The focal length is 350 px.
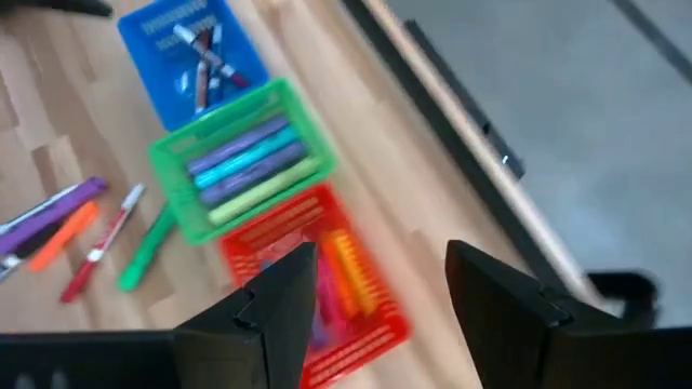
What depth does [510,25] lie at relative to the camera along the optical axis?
4.570 ft

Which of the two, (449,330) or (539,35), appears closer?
(449,330)

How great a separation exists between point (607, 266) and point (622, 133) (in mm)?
494

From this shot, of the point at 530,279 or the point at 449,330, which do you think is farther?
the point at 449,330

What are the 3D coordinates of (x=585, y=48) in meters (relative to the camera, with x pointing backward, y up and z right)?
(-1.353, 0.572, 0.912)

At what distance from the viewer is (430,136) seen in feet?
1.26

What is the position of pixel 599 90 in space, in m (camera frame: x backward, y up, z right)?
(-1.305, 0.393, 0.932)

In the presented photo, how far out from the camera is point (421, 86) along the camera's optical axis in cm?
38.9

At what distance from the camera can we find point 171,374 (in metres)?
0.04

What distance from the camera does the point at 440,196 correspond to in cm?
36.7

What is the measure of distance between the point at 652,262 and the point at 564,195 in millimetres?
339

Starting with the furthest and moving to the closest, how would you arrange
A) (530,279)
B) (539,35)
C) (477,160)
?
(539,35) > (477,160) > (530,279)

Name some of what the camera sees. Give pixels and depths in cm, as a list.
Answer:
- green basket [243, 162]: 36.5 cm
- red basket [325, 285]: 33.8 cm

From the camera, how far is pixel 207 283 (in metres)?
0.35

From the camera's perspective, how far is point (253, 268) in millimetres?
343

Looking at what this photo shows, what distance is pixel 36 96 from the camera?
1.367 feet

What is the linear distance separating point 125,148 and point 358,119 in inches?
10.51

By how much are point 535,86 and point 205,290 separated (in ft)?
4.52
